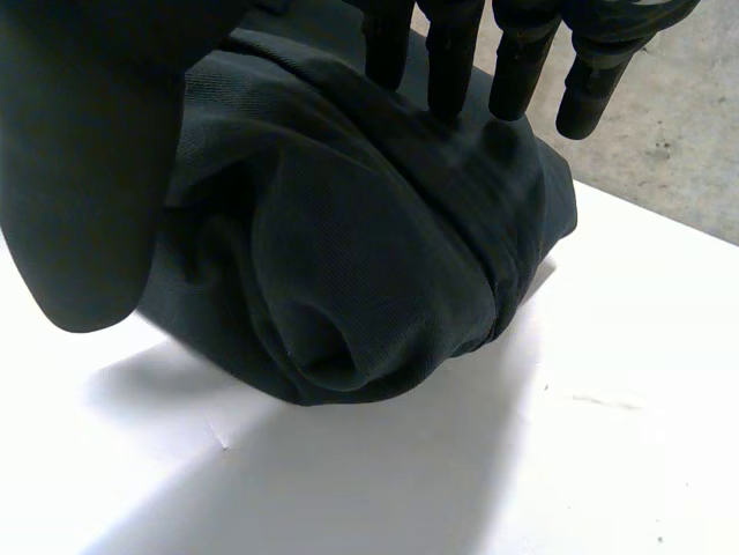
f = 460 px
The depth of the spot at pixel (586, 145) is 593 mm.
The camera is separated from the spot at pixel (584, 145) by 593 mm.
